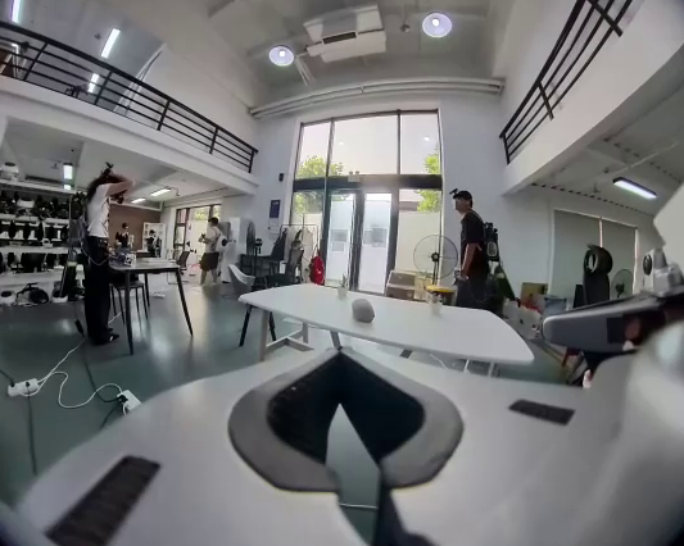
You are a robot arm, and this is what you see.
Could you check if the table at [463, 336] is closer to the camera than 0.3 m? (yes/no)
No
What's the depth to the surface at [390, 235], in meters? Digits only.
3.86
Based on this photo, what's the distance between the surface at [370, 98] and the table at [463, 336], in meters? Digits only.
4.95
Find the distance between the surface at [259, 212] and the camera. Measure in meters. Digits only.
4.27
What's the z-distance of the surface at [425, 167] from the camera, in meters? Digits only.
3.51
